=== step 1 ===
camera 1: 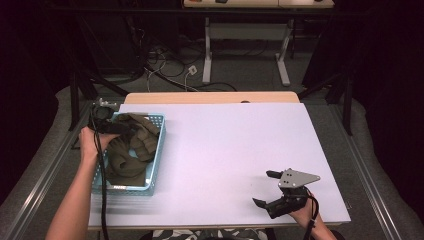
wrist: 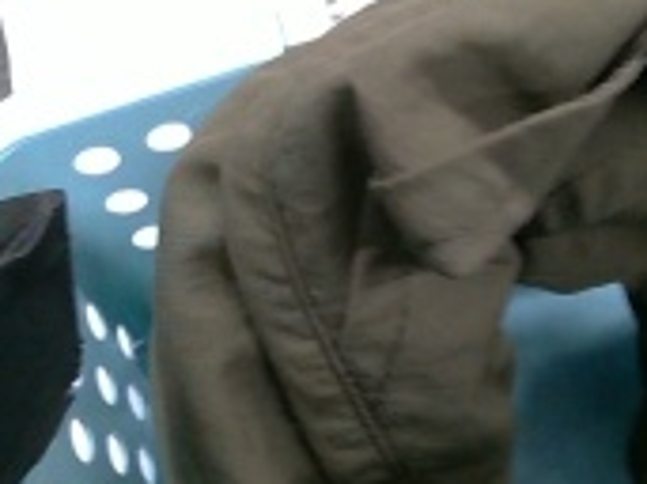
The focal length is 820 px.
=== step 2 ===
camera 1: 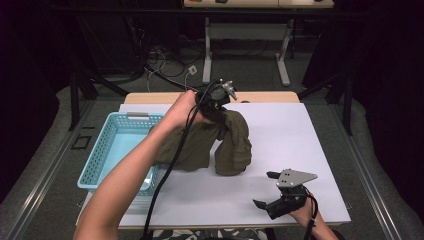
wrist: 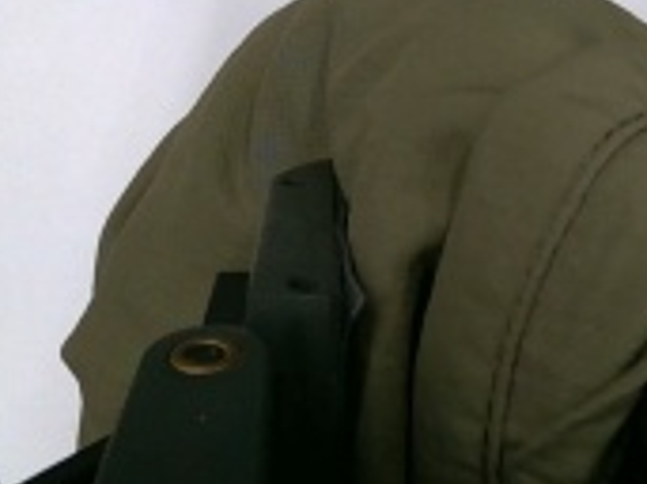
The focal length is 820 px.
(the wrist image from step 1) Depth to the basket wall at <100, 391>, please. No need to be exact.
Its depth is about 174 mm.

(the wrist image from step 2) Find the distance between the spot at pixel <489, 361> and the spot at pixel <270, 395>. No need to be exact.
Around 23 mm.

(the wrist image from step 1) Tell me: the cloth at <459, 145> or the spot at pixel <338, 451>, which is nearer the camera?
The cloth at <459, 145>, it seems.

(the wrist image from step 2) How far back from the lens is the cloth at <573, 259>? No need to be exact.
78 mm or so.

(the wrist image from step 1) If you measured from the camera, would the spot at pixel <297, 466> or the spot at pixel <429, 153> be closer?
The spot at pixel <429, 153> is in front.

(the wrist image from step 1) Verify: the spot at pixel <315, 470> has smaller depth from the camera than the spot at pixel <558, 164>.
nope

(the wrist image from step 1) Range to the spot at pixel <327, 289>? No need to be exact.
Depth: 103 mm.

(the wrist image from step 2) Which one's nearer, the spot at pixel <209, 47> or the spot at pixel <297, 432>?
The spot at pixel <297, 432> is closer to the camera.

